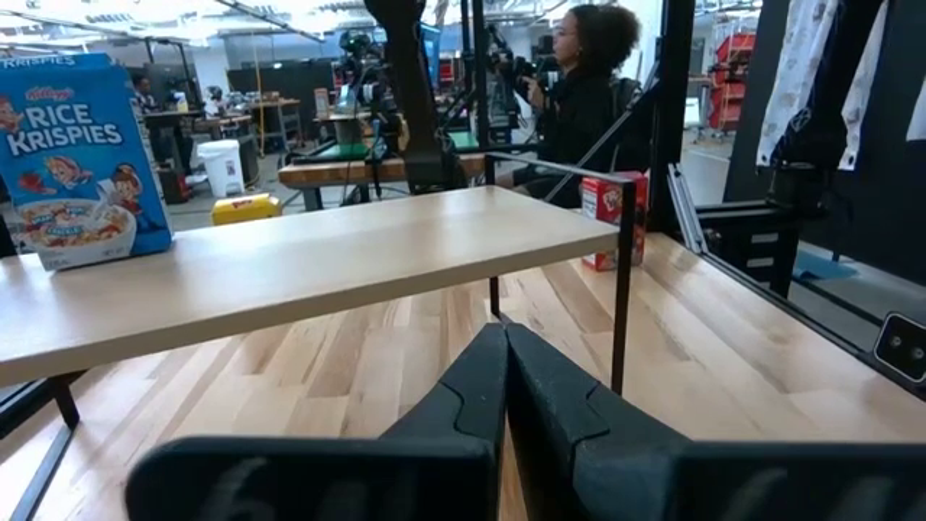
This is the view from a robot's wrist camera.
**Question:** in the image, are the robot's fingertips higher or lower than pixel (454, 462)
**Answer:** Higher.

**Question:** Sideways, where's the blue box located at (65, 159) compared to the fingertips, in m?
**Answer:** 0.264 meters left.

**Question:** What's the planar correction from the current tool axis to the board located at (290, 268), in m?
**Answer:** 0.119 meters left and 0.045 meters down.

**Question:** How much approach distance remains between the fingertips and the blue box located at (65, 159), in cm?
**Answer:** ~20.1 centimeters.

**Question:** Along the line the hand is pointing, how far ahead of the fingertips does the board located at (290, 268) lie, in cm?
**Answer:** ~17.3 centimeters.

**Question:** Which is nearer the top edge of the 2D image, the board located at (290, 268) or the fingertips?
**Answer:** The board located at (290, 268).

